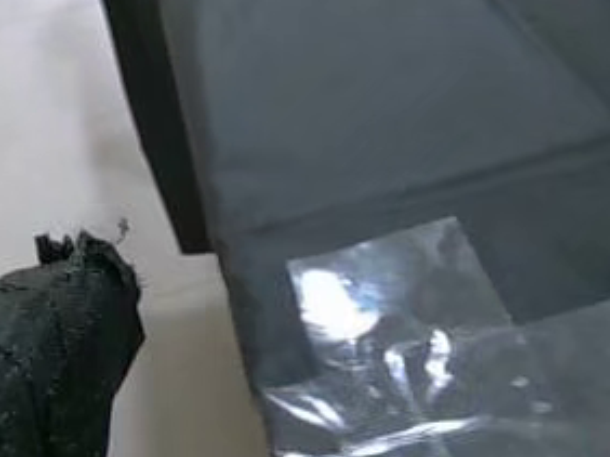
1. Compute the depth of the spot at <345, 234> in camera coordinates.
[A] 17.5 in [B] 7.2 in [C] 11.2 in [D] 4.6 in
C
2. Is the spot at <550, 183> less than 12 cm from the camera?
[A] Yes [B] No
B
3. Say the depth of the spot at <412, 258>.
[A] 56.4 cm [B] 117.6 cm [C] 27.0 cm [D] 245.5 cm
C
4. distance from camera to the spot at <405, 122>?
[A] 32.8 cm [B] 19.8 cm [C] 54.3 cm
A
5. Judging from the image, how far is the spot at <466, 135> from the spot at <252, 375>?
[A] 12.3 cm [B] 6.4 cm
A
